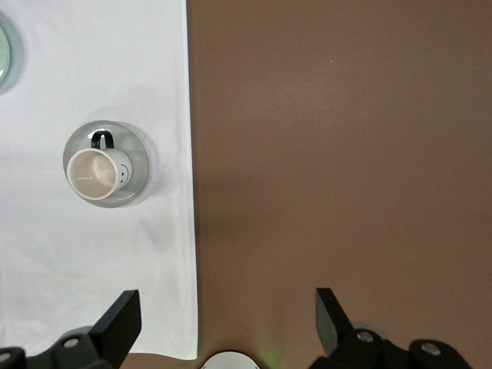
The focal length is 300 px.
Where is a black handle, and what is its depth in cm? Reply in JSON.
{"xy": [96, 137], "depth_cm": 57.5}
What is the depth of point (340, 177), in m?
0.62
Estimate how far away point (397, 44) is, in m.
0.57
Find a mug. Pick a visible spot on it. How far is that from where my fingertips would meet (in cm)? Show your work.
Where the fingertips would meet: at (228, 294), depth: about 16.4 cm
Mug: at (98, 171), depth: about 60.8 cm
Ahead = object depth - fingertip depth = 60.8 - 16.4 = 44.4 cm
Right of the fingertips: about -29.7 cm
Down from the fingertips: about -9.0 cm
Straight-line distance = sqrt(ahead^2 + right^2 + down^2) = sqrt(44.4^2 + (-29.7)^2 + (-9.0)^2) = 54.2 cm
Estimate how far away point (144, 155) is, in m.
0.62
